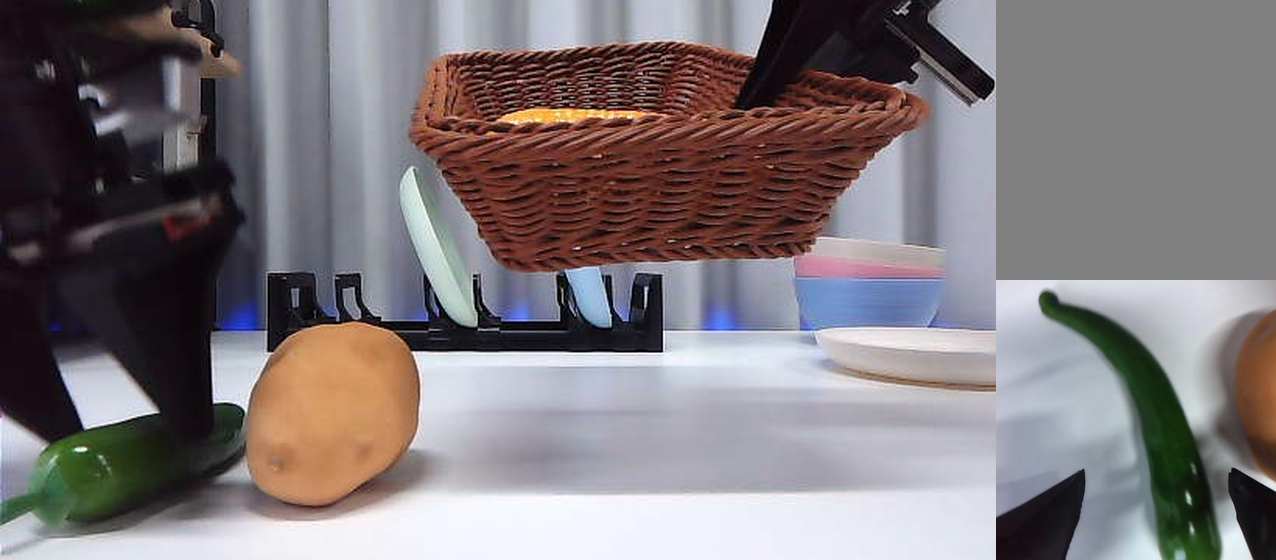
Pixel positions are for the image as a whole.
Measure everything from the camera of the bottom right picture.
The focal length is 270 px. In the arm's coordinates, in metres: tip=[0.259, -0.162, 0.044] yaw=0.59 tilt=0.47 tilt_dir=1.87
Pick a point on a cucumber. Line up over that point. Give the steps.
Cucumber: pixel (1165, 453)
Where the gripper would land: (1157, 478)
Gap right in the picture ≈ 0.003 m
Gap up in the picture ≈ 0.013 m
Picture right, in the arm's axes = (cos(yaw), sin(yaw)) = (cos(0.59), sin(0.59)) = (0.831, 0.556)
Picture up, in the arm's axes = (-sin(yaw), cos(yaw)) = (-0.556, 0.831)
Move = gap right * picture right + gap up * picture up = 0.003 * (0.831, 0.556) + 0.013 * (-0.556, 0.831) = (-0.005, 0.012) m
Target = tip + move = (0.259, -0.162) + (-0.005, 0.012) = (0.254, -0.150) m
Distance to move = sqrt((-0.005)^2 + 0.012^2) = 0.013 m
Lined up to begin with (within 0.02 m)? 0.013 < 0.02, so yes
